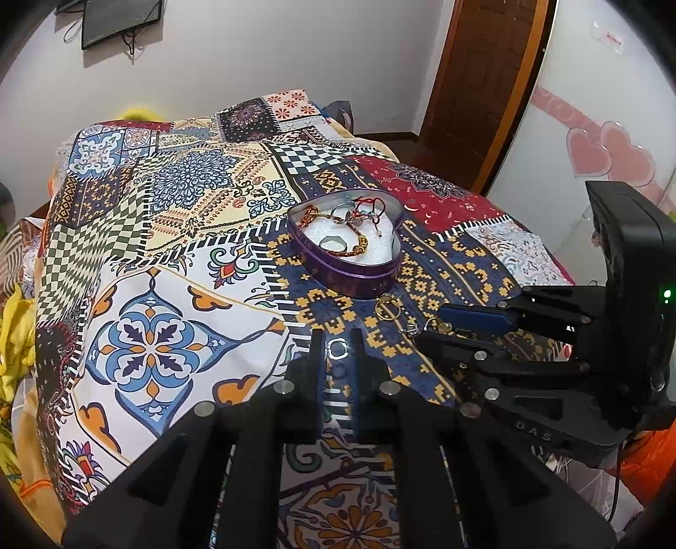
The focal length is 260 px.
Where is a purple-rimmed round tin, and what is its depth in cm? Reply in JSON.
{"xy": [355, 281], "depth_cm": 17.9}
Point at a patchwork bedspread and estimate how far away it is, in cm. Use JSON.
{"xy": [177, 296], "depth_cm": 17.3}
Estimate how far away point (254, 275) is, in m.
0.201
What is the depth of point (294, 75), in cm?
113.3
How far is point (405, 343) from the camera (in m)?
0.167
